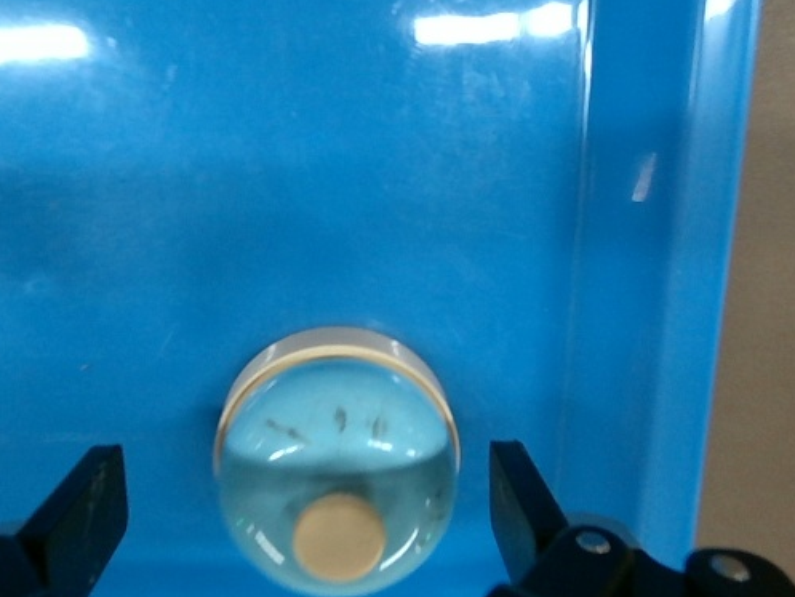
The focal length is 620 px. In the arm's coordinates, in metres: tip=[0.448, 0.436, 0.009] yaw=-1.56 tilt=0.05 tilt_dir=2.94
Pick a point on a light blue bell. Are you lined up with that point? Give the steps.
Light blue bell: at (335, 460)
Spot straight below the gripper: (306, 453)
Gap right in the image ~ 0.008 m
Gap up in the image ~ 0.012 m
Image right, in the arm's axes = (cos(yaw), sin(yaw)) = (cos(-1.56), sin(-1.56)) = (0.011, -1.000)
Image up, in the arm's axes = (-sin(yaw), cos(yaw)) = (1.000, 0.011)
Move = gap right * image right + gap up * image up = 0.008 * (0.011, -1.000) + 0.012 * (1.000, 0.011) = (0.012, -0.008) m
Goal = tip + move = (0.448, 0.436) + (0.012, -0.008) = (0.460, 0.428) m
Distance to move = sqrt(0.012**2 + (-0.008)**2) = 0.014 m
Lined up (within 0.02 m)? 0.014 < 0.02, so yes
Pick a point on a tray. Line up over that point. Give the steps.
Tray: at (152, 162)
Spot straight below the gripper: (306, 453)
Gap right in the image ~ -0.037 m
Gap up in the image ~ 0.077 m
Image right, in the arm's axes = (cos(yaw), sin(yaw)) = (cos(-1.56), sin(-1.56)) = (0.011, -1.000)
Image up, in the arm's axes = (-sin(yaw), cos(yaw)) = (1.000, 0.011)
Move = gap right * image right + gap up * image up = -0.037 * (0.011, -1.000) + 0.077 * (1.000, 0.011) = (0.077, 0.038) m
Goal = tip + move = (0.448, 0.436) + (0.077, 0.038) = (0.525, 0.474) m
Distance to move = sqrt(0.077**2 + 0.038**2) = 0.086 m
Lined up before moving (within 0.02 m)? 0.086 >= 0.02, so no
